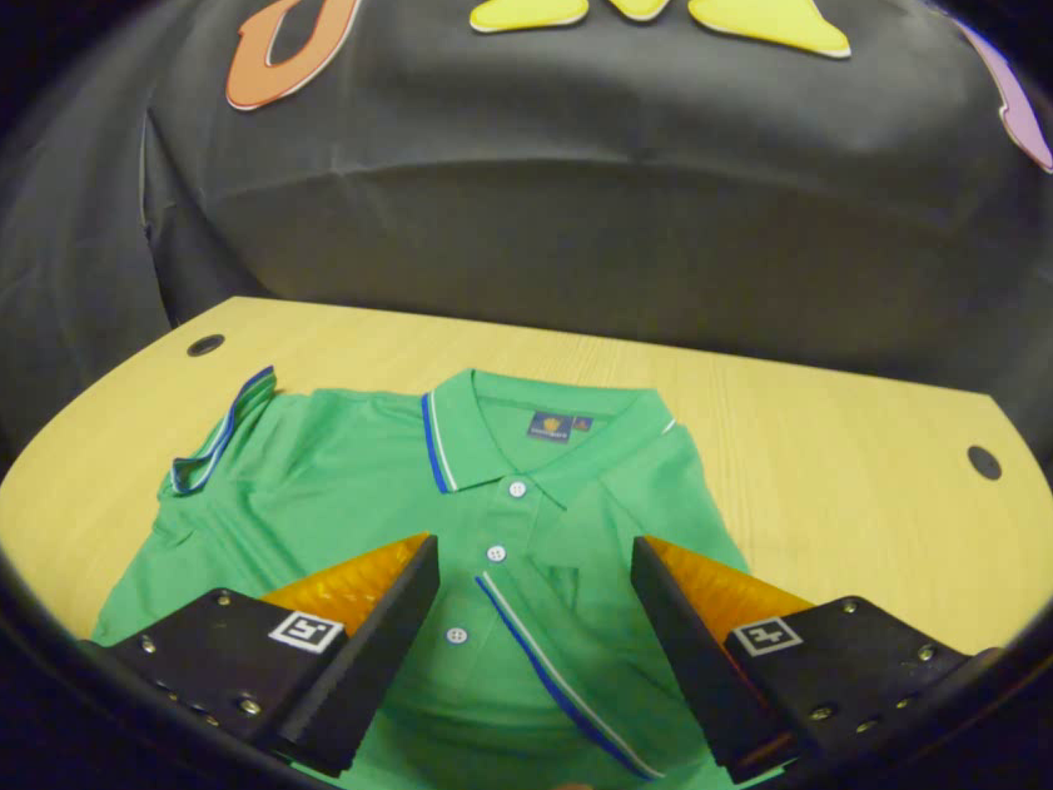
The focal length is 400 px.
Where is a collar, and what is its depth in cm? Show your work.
Location: (462, 447)
Endpoints: (424, 428), (642, 446)
Apparent size = sqrt((642 - 424)**2 + (446 - 428)**2) = 219 px
Actual size ~ 14.3 cm
Distance = focal length * actual size / apparent size = 400 * 14.3 / 219 = 26.1 cm
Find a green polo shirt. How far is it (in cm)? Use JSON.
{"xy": [534, 468], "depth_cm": 23.6}
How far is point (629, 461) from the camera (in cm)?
24.1
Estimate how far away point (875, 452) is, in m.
0.227
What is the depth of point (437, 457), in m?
0.234
